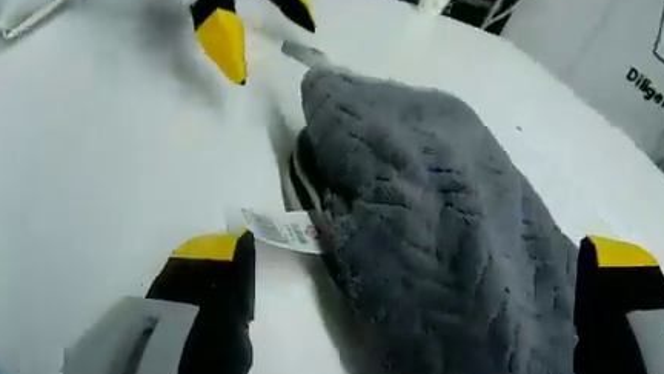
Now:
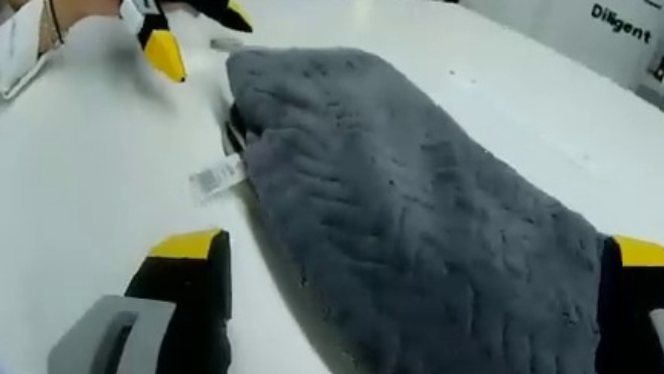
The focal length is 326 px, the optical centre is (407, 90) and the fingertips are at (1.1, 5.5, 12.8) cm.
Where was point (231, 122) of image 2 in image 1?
[297, 160]
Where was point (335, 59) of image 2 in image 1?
[431, 103]
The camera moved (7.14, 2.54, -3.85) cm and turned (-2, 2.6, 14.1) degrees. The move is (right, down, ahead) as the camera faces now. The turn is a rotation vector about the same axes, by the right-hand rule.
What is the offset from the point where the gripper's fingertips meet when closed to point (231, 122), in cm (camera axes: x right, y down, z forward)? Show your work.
Same point in image 1: (297, 160)
Lens distortion: too large to triangulate
Estimated depth ≈ 22.5 cm
Right of the camera ≈ -13.7 cm
Down from the camera ≈ 2.5 cm
From the fingertips = (right, down, depth) - fingertips = (-13.7, 2.5, 22.5) - (1.1, 5.5, 12.8) = (-14.8, -3.0, 9.7) cm
Between the fingers? no
